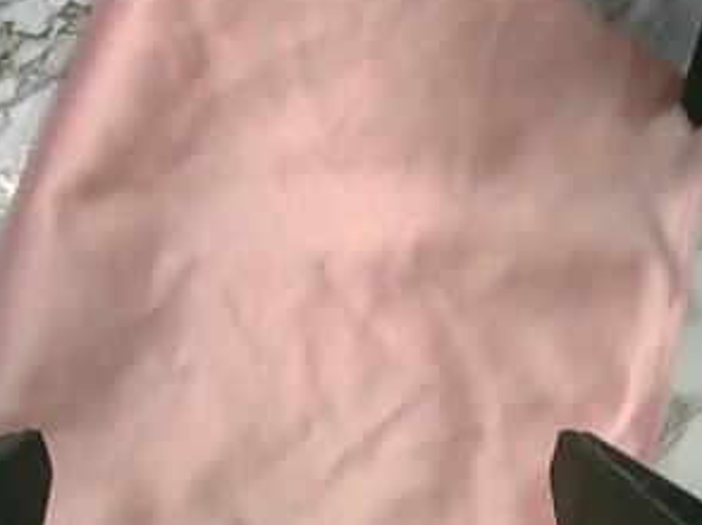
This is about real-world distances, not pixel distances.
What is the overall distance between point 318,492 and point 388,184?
102 mm

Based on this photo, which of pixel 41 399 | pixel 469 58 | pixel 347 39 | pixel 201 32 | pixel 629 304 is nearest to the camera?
pixel 41 399

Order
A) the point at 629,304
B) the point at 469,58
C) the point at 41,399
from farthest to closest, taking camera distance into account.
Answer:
the point at 629,304
the point at 469,58
the point at 41,399

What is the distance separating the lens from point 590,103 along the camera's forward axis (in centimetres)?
36.0

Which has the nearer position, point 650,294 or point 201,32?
point 201,32

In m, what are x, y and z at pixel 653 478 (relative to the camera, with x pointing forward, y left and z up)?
(0.119, -0.039, -0.028)

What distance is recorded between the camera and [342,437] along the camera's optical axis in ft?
0.958

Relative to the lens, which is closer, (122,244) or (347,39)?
(122,244)

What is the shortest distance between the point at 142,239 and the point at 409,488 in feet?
0.385

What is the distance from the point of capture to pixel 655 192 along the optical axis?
373 mm

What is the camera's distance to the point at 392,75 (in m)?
0.319

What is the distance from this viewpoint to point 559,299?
34.2 centimetres

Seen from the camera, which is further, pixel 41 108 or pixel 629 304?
pixel 629 304

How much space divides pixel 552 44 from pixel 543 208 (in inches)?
2.45

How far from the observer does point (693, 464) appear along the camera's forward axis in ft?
1.207

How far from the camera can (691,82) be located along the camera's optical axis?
1.144 feet

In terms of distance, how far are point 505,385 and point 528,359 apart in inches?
0.56

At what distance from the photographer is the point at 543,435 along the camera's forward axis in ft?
1.091

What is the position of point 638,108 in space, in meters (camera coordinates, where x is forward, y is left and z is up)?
(0.375, -0.113, 0.060)

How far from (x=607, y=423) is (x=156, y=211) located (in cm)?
18.5

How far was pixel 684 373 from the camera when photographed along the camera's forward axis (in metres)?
0.372

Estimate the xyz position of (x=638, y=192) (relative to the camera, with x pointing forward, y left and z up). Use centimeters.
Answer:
(36.9, -11.2, 2.7)

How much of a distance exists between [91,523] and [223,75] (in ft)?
0.453
